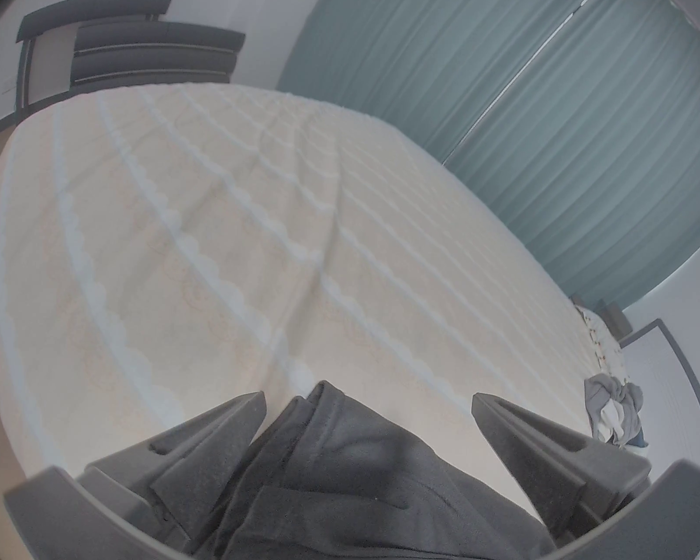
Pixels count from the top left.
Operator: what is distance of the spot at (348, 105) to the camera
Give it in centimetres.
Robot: 147.1
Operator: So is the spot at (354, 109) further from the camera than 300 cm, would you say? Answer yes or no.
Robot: no
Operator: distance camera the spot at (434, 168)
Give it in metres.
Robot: 0.849
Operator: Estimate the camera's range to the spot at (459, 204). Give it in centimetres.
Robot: 65.9
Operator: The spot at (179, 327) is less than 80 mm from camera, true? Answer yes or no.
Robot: no
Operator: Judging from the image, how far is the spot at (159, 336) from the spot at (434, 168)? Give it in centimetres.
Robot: 100.2
